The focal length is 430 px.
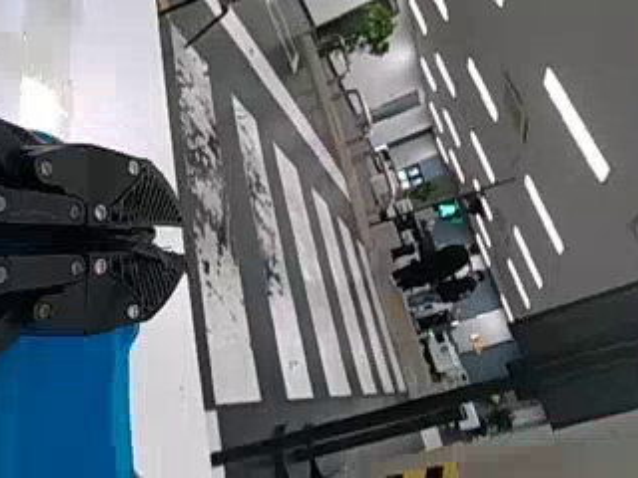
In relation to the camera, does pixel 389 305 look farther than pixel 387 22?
No

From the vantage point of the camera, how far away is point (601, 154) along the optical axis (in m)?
3.87

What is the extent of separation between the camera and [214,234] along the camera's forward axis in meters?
2.27

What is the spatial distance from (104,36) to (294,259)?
2.90 m

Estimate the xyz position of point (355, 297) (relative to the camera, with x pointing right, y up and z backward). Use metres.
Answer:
(0.418, -0.668, -4.925)

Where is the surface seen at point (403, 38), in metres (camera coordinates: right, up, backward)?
(1.575, 3.734, -7.999)

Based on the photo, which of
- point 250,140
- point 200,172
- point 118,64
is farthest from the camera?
point 250,140

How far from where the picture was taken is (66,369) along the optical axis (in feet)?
0.88

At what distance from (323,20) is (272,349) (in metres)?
7.13

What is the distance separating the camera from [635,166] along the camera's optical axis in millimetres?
3418

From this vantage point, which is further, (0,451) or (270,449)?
(270,449)

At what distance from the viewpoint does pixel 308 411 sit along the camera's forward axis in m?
2.64

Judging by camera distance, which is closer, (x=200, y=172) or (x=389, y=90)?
(x=200, y=172)

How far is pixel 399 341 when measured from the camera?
673.9 cm

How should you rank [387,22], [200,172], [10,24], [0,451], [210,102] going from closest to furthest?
[0,451] → [10,24] → [200,172] → [210,102] → [387,22]

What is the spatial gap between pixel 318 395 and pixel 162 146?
102.20 inches

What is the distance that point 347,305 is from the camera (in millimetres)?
4404

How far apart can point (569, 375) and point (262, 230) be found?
6.826 feet

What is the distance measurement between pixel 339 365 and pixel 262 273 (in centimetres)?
125.4

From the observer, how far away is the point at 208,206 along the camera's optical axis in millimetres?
2314

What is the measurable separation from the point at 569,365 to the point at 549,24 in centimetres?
384.9

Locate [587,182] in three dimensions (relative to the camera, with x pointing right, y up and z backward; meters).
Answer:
(2.747, 0.583, -4.387)

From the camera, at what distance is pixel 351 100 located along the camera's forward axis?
8444 millimetres
